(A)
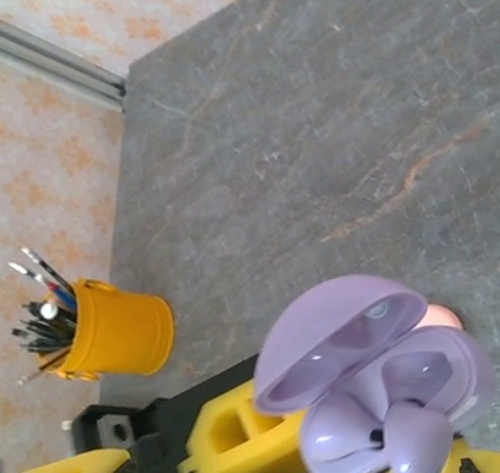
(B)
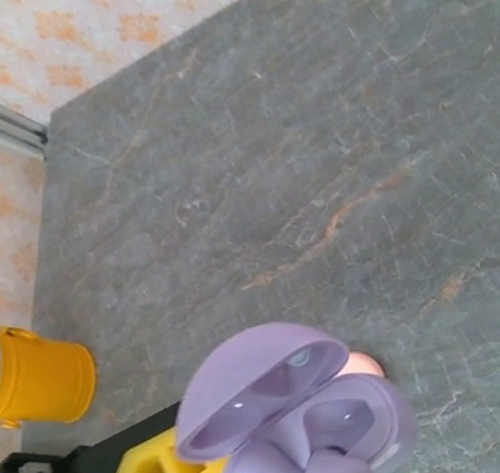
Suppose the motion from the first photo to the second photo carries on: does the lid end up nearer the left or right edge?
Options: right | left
left

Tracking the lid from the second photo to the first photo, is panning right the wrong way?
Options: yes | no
no

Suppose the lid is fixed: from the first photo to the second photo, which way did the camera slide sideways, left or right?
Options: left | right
right

